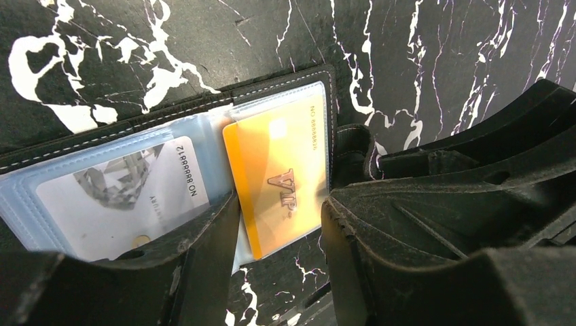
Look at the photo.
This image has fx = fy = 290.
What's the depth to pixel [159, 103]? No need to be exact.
I'd estimate 12 centimetres.
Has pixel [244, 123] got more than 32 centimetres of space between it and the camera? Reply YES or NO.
NO
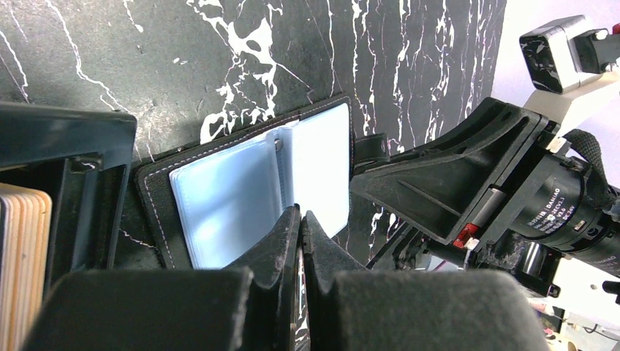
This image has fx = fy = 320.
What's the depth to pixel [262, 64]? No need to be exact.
I'd estimate 17 centimetres.
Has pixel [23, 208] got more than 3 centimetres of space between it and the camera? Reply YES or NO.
YES
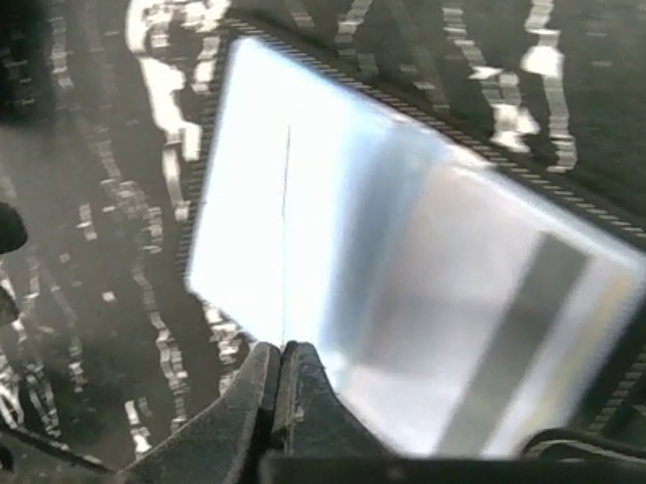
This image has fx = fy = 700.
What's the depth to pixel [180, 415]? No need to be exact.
I'd estimate 30 centimetres.
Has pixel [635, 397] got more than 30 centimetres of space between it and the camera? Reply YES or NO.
NO
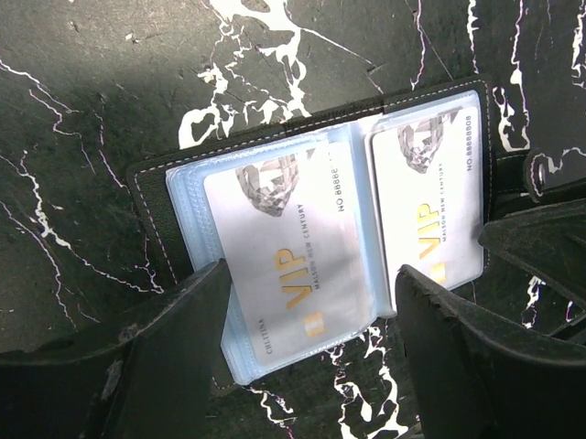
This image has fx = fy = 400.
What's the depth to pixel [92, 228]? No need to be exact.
I'd estimate 14 centimetres.
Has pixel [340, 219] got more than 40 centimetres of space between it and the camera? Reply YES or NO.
NO
